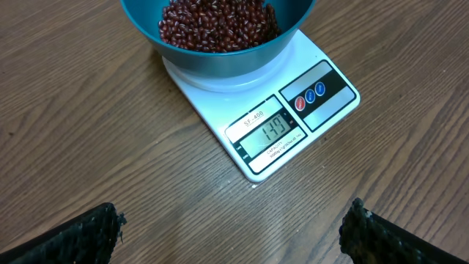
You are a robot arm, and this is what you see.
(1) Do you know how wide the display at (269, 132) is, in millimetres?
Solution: 20 mm.
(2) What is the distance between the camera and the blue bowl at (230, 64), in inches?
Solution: 7.4 in.
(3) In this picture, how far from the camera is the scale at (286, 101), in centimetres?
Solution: 24.7 cm.
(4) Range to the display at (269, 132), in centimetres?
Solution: 23.9 cm.
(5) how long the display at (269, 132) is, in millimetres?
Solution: 50 mm.
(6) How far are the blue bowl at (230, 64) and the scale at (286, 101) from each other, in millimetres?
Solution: 85 mm.
